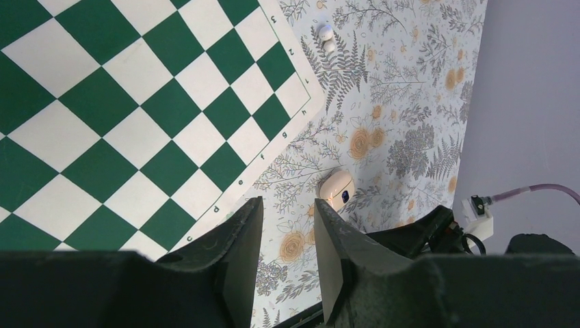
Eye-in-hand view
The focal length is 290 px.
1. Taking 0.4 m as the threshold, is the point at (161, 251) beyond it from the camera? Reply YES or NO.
NO
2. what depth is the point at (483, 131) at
65.4 cm
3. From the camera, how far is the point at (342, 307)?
6.6 cm
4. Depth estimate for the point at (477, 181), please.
67.7 cm
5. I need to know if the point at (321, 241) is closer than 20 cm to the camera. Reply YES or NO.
YES
